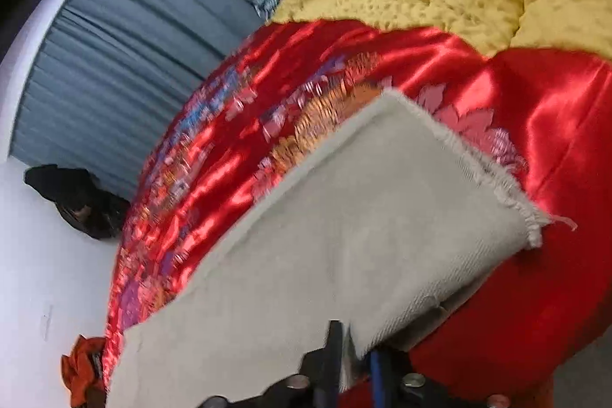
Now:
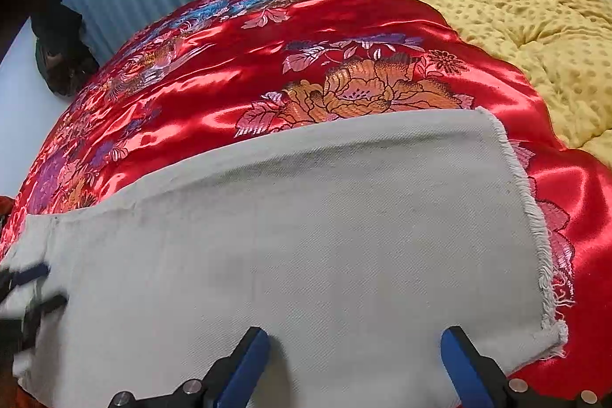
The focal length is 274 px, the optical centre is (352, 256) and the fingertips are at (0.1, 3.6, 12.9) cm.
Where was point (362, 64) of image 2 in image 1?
[312, 103]
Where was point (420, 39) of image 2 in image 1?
[346, 55]
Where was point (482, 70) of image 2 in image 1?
[401, 47]
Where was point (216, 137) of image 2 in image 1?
[241, 209]
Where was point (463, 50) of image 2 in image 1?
[386, 39]
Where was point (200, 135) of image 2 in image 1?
[231, 214]
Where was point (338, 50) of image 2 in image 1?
[293, 102]
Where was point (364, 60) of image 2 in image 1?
[313, 99]
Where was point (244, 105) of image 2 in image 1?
[250, 178]
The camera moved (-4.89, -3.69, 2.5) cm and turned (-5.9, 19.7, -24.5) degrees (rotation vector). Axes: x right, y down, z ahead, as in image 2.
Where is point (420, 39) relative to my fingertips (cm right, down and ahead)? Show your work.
Match in image 1: (346, 55)
Lens distortion: large, but it has little effect on this depth
Corrected for the turn = (346, 55) rotated by (5.9, -19.7, 24.5) degrees = (348, 3)
Shift in x = 348 - 420 = -72 px
Pixels from centre = 348 - 352 = -4 px
Depth = (focal length * move right - pixels from centre * move ahead) / shift = (274 * (-4.89) - (-4) * 2.5) / (-72) = (-1339.86 - (-10)) / (-72) = -1329.86 / (-72) = 18.5 cm
Right of the camera ≈ 6.2 cm
Down from the camera ≈ -19.7 cm
Offset = (right, down, depth) - fingertips = (6.2, -19.7, 18.5) - (0.1, 3.6, 12.9) = (6.1, -23.3, 5.6) cm
Is that point where the fingertips would close? no
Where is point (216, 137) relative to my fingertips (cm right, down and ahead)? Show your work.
Match in image 1: (241, 209)
Lens distortion: too large to triangulate
Estimated depth ≈ 17.0 cm
Right of the camera ≈ -10.0 cm
Down from the camera ≈ -8.7 cm
Offset = (right, down, depth) - fingertips = (-10.0, -8.7, 17.0) - (0.1, 3.6, 12.9) = (-10.1, -12.3, 4.1) cm
Is that point where the fingertips would close? no
